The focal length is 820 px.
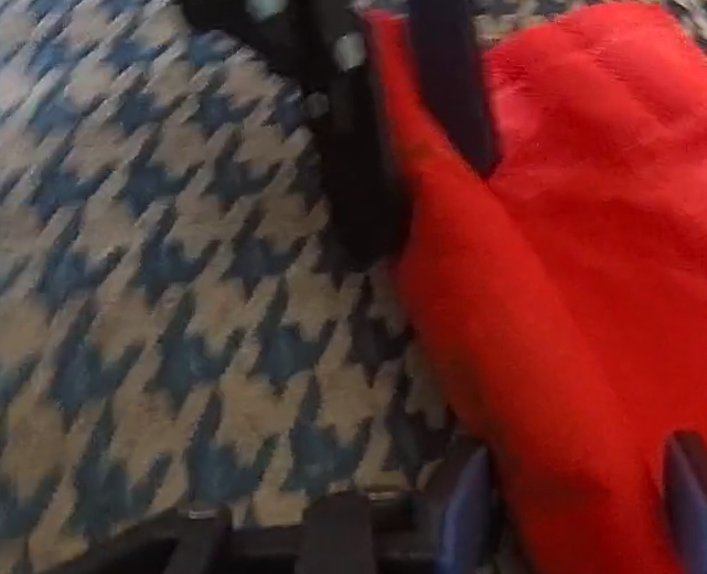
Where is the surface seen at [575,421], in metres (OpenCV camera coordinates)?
(0.040, 0.025, 0.145)

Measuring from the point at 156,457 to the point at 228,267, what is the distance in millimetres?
49

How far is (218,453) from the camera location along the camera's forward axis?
155 millimetres

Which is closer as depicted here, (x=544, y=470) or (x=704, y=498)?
(x=704, y=498)

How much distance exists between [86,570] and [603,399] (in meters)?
0.108

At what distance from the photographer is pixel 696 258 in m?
0.186

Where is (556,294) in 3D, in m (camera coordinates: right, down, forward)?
(0.045, 0.002, 0.178)

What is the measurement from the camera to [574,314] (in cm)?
18.0

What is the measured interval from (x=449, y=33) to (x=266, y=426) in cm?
10.8

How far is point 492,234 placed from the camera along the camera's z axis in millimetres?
177

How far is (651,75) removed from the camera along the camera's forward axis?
0.210 metres

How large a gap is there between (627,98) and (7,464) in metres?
0.175

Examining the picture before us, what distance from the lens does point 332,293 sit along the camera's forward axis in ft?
0.609

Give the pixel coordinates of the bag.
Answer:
(625, 296)

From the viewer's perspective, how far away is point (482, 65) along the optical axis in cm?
20.4

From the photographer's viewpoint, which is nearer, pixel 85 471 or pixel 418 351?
pixel 85 471

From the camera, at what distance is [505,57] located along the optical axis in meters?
0.226

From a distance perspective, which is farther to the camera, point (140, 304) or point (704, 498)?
point (140, 304)
